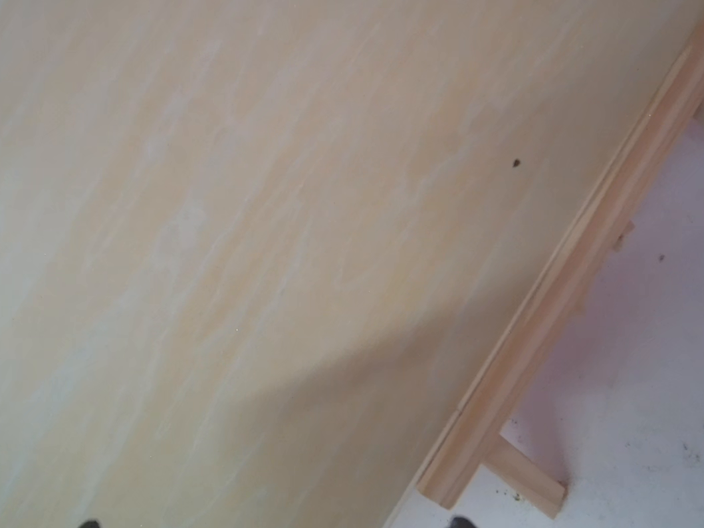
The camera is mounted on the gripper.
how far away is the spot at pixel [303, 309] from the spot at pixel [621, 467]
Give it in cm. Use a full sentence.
The 3D distance between the spot at pixel [621, 467] and the spot at pixel [303, 309] comes to 17.2 centimetres.

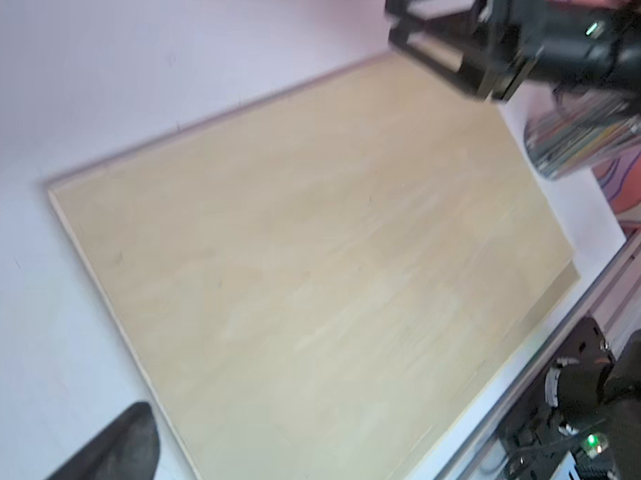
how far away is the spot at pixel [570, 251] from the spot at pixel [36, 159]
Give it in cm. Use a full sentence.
The 3D distance between the spot at pixel [36, 159] and the spot at pixel [570, 251] comes to 55.2 centimetres.

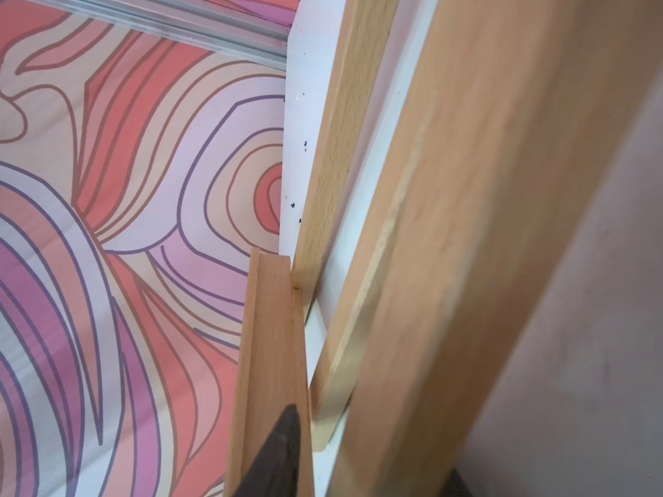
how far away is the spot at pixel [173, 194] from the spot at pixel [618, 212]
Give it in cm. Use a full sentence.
The 3D distance between the spot at pixel [618, 212] and the spot at pixel [173, 194] comes to 42.7 centimetres.

